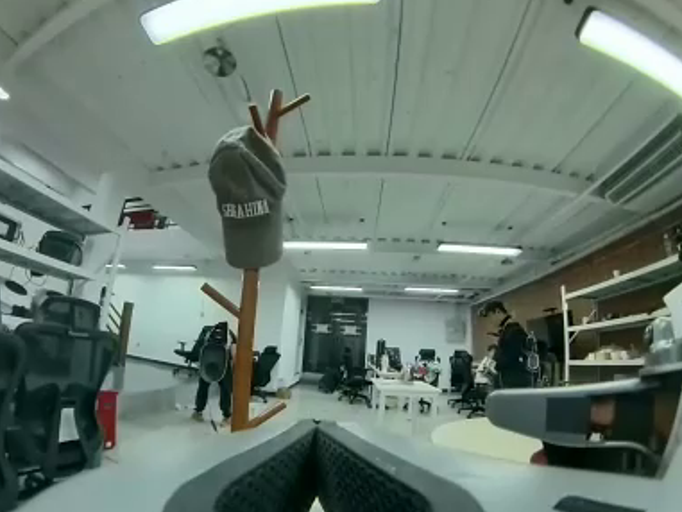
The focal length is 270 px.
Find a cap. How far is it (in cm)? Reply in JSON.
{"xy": [246, 172], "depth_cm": 43.4}
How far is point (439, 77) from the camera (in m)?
1.435
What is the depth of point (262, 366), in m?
4.843
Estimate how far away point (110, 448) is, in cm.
183.2
